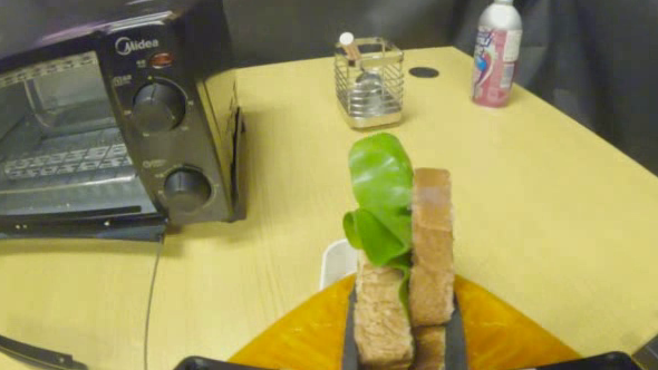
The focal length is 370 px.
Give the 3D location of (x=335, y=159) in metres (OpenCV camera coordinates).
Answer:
(0.006, -0.032, 0.407)

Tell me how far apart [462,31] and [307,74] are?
0.401 metres

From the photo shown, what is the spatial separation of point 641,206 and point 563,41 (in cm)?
68.4

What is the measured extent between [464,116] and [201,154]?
35.5cm

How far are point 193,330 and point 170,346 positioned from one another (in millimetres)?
26

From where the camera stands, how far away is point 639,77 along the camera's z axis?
21.69 inches

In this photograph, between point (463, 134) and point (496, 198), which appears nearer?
point (496, 198)

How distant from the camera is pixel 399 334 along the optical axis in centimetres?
9.8

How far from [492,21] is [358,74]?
20.3 centimetres

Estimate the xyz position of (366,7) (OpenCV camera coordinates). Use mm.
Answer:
(63, -418, 668)

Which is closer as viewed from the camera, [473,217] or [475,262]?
[475,262]

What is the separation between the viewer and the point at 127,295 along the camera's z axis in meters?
0.266

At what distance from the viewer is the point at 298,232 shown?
0.323 metres

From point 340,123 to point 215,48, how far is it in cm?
21.0

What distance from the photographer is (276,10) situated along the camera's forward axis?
645 mm

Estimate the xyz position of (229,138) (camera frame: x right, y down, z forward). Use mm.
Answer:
(-99, -48, 345)

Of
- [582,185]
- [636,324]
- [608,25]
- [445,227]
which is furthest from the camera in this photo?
[608,25]

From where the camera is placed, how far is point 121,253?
1.000 feet

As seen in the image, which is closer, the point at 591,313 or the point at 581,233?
the point at 591,313

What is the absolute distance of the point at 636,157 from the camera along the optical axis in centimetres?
63.6

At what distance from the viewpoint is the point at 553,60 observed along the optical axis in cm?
78.9

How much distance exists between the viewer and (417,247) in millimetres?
112

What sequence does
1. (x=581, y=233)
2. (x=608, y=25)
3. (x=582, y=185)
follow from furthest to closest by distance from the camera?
(x=608, y=25), (x=582, y=185), (x=581, y=233)
